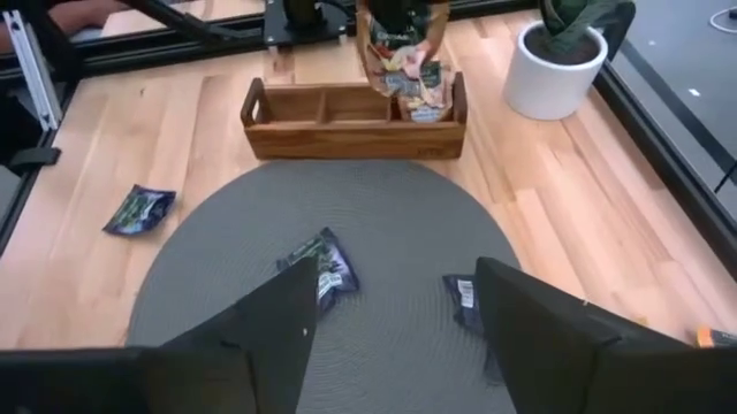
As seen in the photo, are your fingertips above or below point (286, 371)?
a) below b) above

b) above

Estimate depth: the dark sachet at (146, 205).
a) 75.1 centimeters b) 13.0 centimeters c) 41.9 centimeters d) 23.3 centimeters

c) 41.9 centimeters

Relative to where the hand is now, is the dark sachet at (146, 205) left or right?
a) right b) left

b) left

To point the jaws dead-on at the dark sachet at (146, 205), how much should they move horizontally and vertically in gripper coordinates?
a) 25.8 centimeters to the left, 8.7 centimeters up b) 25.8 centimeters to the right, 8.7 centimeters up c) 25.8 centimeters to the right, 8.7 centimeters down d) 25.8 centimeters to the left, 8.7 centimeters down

d) 25.8 centimeters to the left, 8.7 centimeters down

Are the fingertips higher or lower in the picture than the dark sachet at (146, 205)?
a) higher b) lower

b) lower

